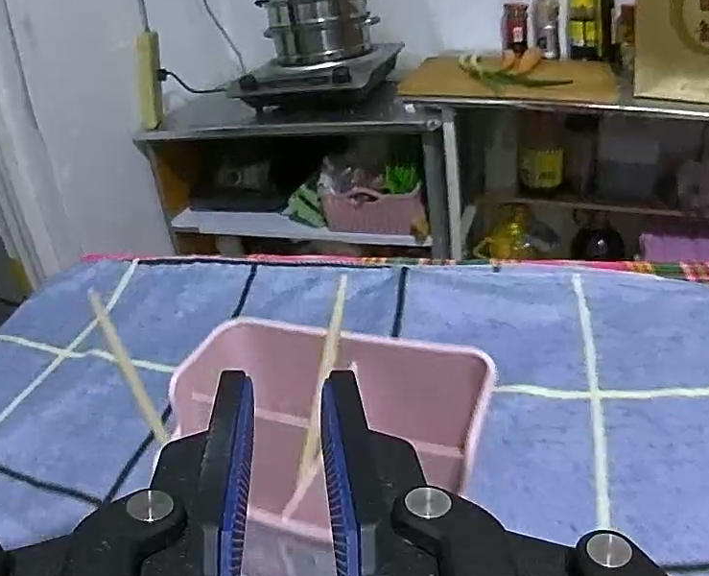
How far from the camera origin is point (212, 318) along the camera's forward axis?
564 millimetres

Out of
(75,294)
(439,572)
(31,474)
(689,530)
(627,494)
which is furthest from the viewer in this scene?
(75,294)

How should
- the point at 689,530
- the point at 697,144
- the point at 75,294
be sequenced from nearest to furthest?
1. the point at 689,530
2. the point at 75,294
3. the point at 697,144

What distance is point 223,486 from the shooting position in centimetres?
8.3

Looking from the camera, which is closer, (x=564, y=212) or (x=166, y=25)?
(x=166, y=25)

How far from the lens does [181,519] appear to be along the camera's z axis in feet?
0.244

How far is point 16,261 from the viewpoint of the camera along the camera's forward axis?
51.14 inches

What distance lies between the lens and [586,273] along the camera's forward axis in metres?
0.538

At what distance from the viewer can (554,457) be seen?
0.376 metres

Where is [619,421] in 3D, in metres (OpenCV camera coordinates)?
(0.194, 0.099, 0.392)

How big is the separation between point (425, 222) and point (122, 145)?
28.75 inches

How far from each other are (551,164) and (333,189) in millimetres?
555

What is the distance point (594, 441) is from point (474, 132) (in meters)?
1.025

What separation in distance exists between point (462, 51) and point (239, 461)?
5.018ft

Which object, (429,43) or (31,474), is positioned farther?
(429,43)

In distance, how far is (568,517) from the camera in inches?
13.09

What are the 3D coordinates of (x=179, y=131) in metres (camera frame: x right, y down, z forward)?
(-0.404, -0.365, 1.300)

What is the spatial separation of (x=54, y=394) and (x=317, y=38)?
102.3 cm

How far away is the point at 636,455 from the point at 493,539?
34.6cm

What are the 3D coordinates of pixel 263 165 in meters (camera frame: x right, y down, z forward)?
(-0.224, -0.303, 1.431)

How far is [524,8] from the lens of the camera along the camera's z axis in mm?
1326

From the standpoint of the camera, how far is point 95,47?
116.1cm

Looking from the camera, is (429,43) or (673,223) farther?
(429,43)
